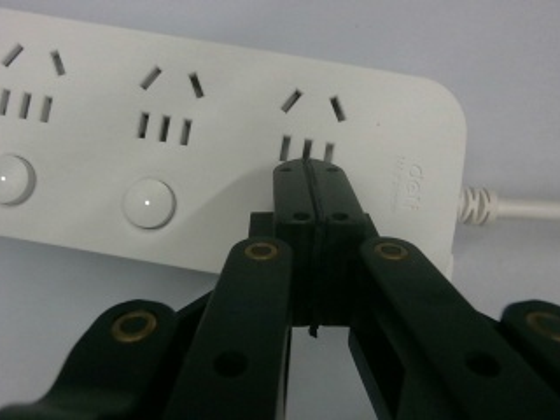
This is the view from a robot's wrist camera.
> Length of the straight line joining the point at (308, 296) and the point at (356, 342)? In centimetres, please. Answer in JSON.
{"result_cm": 1.4}
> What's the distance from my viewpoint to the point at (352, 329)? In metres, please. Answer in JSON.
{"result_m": 0.085}
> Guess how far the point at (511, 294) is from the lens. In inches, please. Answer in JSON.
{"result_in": 5.5}
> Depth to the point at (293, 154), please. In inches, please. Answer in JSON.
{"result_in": 4.4}
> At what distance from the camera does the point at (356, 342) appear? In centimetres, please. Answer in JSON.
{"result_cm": 8.3}
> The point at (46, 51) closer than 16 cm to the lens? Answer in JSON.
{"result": true}
